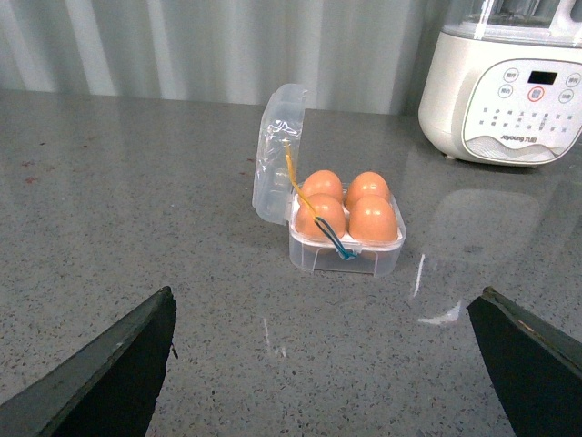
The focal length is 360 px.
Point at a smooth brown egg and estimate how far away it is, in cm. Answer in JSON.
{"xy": [368, 182], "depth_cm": 33.2}
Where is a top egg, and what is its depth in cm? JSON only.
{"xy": [324, 181], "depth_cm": 33.2}
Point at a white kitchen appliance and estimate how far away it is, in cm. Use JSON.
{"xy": [502, 100], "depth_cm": 45.7}
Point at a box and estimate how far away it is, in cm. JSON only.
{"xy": [275, 202], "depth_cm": 30.0}
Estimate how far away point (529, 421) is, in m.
0.081
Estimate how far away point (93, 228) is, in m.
0.354
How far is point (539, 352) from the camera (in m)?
0.077
